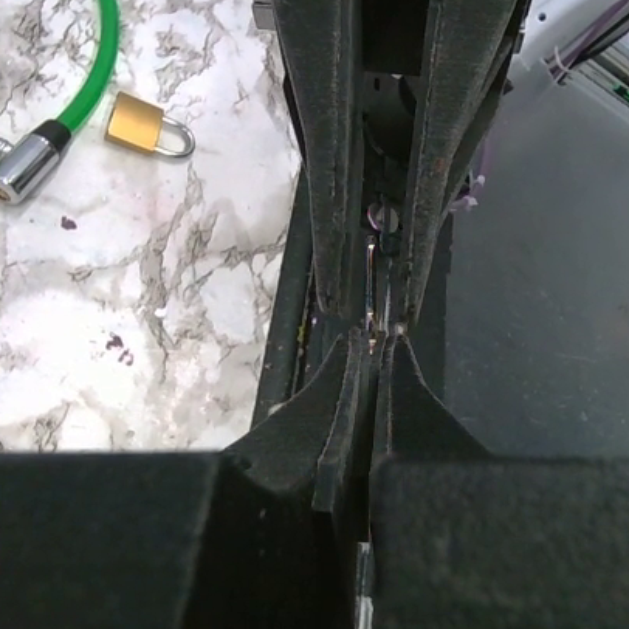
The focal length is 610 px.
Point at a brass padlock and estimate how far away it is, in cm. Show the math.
Location: (138, 121)
Opposite edges: (110, 114), (194, 142)
Size in pixels = sqrt((194 - 110)**2 + (142 - 114)**2) = 89 px
Physical size ~ 5.9 cm
Depth = focal length * physical size / size in pixels = 610 * 5.9 / 89 = 40.4 cm
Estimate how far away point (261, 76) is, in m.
0.506
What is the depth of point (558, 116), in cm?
77.2
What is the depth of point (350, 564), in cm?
9.2
